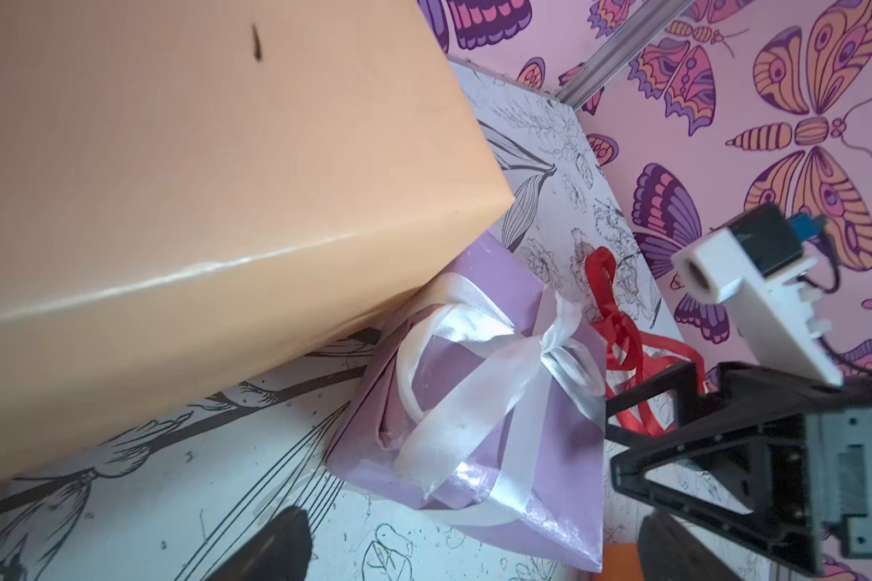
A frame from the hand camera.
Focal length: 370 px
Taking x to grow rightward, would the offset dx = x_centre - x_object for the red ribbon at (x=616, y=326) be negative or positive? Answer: Negative
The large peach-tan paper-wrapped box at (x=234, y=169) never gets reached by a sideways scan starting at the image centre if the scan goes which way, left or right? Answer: Right
